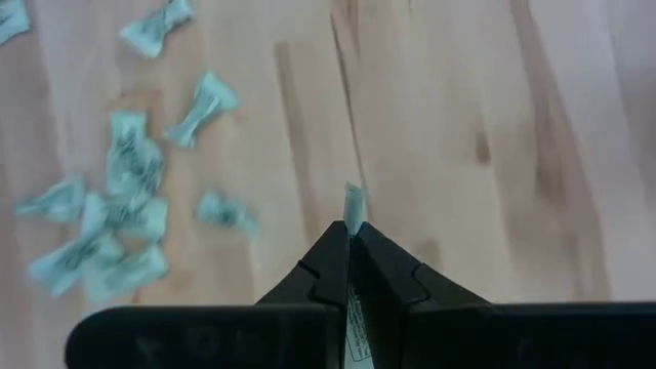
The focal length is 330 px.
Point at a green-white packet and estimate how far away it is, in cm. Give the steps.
Location: (55, 205)
Opposite edges: (46, 192), (61, 221)
Size in the image = sqrt((61 - 46)**2 + (221 - 192)**2) = 33 px
Physical size ~ 2.5 cm
Distance from the camera = focal length * physical size / size in the image = 330 * 2.5 / 33 = 25.0 cm
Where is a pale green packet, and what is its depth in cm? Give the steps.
Location: (215, 96)
Opposite edges: (175, 143), (226, 84)
Size in the image = sqrt((226 - 175)**2 + (143 - 84)**2) = 78 px
Physical size ~ 5.5 cm
Distance from the camera = focal length * physical size / size in the image = 330 * 5.5 / 78 = 23.3 cm
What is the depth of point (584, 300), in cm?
21.3
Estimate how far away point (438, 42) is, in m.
0.225
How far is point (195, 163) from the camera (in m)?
0.240
